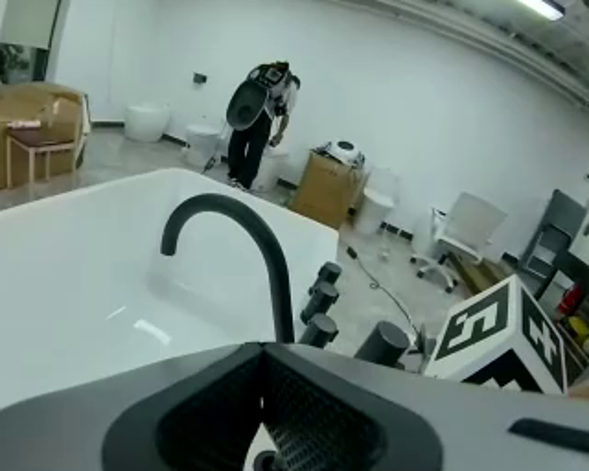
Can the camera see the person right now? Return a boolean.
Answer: true
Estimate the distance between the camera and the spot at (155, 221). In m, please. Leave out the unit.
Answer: 1.02
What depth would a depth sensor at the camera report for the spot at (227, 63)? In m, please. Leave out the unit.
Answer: 3.25
